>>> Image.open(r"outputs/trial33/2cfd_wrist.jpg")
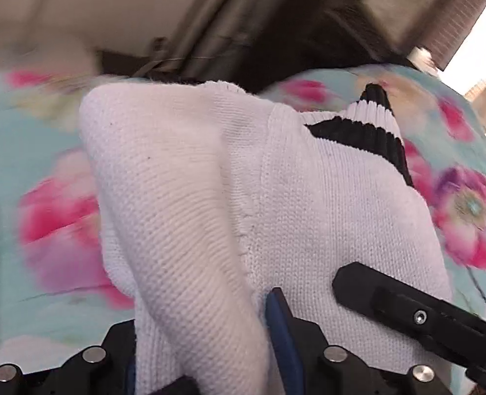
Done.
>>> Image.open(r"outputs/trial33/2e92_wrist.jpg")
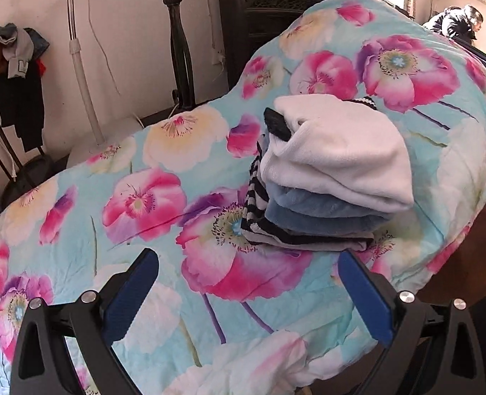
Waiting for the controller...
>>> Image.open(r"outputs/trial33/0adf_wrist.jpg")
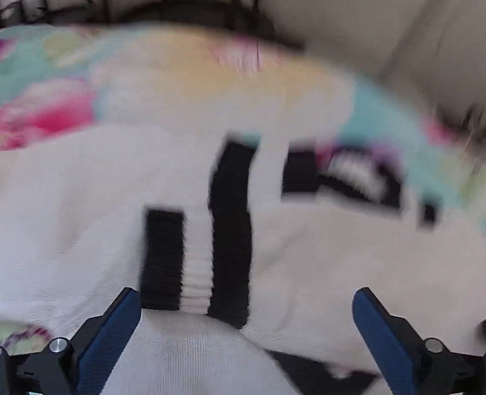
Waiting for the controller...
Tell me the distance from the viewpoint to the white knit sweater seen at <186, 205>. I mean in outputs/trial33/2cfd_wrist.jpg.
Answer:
83 mm
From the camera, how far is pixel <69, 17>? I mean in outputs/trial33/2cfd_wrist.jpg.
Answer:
590 mm
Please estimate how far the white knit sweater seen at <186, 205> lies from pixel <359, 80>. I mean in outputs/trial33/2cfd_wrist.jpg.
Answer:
697 mm
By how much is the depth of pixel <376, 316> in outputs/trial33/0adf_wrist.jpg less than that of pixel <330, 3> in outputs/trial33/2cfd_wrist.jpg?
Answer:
598 mm
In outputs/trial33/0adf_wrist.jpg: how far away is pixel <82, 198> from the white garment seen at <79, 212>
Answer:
10 mm
